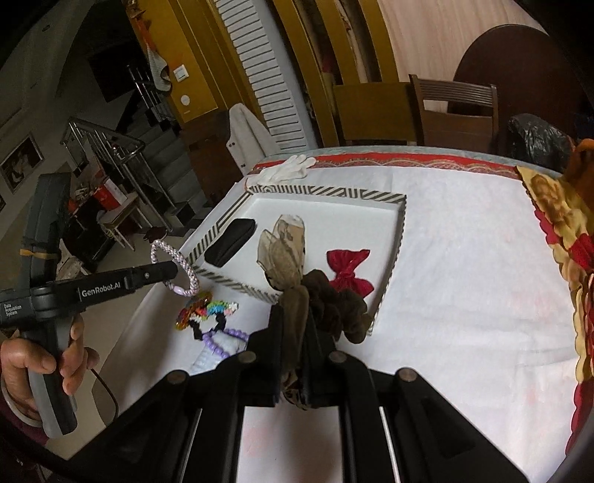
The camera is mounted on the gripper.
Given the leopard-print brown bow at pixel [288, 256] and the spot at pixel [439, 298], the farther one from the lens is the spot at pixel [439, 298].
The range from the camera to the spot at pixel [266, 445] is 18.1 cm.
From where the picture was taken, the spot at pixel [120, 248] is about 253.3 cm away.
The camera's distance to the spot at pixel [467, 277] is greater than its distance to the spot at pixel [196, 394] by 17.1 cm.
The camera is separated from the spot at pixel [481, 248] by 24.9 cm.
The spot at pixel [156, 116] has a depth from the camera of 271.1 cm.
